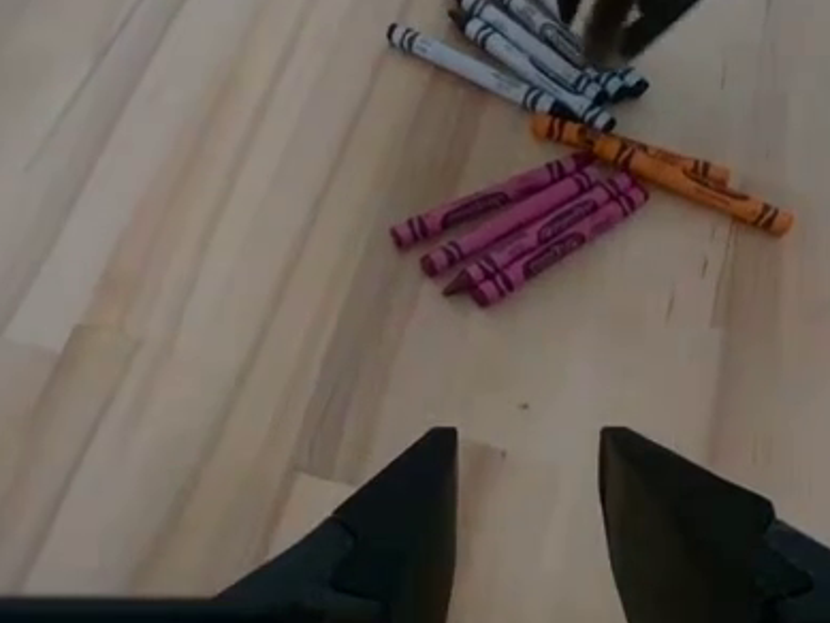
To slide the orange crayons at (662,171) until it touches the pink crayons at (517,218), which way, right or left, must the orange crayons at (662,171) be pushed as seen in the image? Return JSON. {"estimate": "left"}
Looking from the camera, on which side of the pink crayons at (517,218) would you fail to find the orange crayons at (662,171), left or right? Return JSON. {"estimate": "left"}
